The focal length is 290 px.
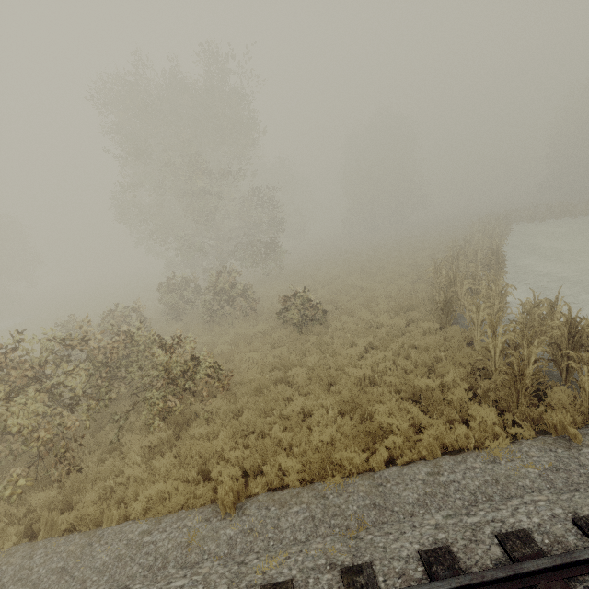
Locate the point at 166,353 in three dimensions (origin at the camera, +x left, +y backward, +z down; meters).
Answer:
(3.53, -8.09, 1.63)

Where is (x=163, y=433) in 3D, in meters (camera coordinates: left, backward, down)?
(3.31, -7.43, 3.49)

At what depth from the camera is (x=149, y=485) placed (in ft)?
20.4

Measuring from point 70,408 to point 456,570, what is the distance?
29.3 feet

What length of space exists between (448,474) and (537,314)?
6.20 meters

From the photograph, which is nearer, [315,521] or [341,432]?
[315,521]

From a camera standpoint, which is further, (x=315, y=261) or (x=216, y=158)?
(x=315, y=261)

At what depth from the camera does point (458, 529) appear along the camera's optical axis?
13.2 feet

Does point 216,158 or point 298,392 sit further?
point 216,158

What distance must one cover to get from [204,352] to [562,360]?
951 cm

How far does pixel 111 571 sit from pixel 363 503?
13.0ft

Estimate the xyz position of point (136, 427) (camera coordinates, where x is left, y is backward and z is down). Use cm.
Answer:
(448, -837, 378)

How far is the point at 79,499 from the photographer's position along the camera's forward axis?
20.6 ft

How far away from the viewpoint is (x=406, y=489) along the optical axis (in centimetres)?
488

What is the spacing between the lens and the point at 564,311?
37.3ft

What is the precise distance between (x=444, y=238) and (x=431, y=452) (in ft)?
93.3

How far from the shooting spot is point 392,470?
5.32m

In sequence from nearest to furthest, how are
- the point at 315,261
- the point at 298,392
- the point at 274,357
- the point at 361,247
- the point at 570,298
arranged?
the point at 298,392
the point at 274,357
the point at 570,298
the point at 315,261
the point at 361,247

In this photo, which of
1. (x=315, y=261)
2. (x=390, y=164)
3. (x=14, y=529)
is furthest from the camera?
(x=390, y=164)

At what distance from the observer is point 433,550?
12.4 feet

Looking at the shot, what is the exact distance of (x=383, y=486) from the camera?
5008 millimetres

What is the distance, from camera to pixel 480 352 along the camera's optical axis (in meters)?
8.53
